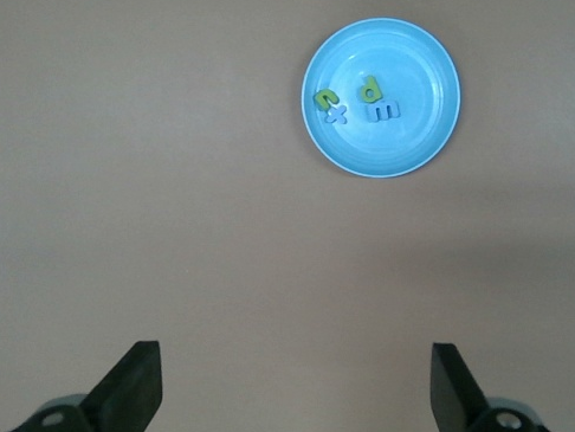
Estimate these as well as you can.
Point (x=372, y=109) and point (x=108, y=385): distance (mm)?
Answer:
519 mm
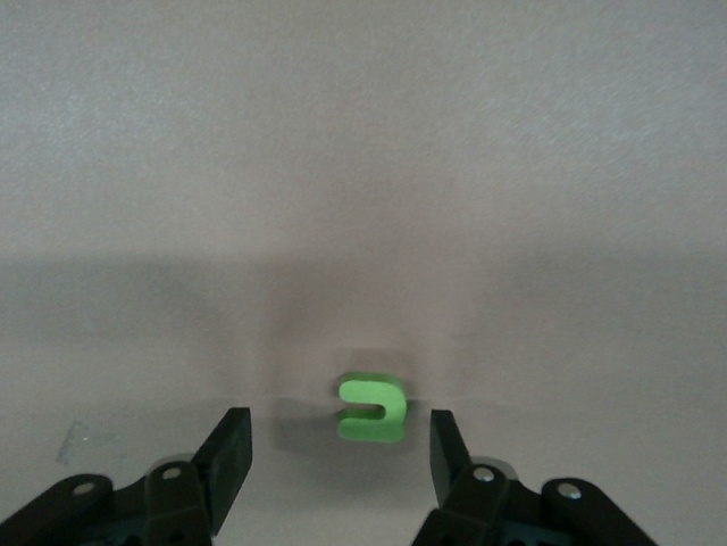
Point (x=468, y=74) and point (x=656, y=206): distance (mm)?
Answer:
77 mm
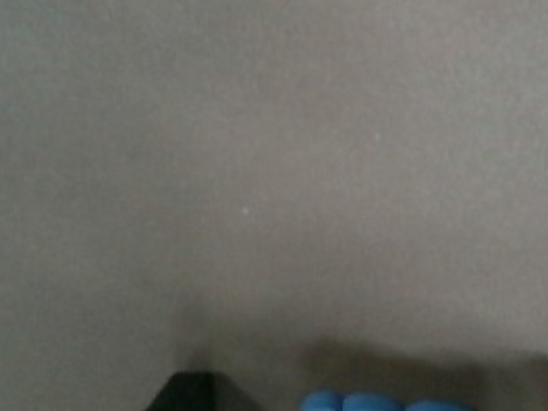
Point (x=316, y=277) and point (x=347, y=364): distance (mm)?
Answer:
18 mm
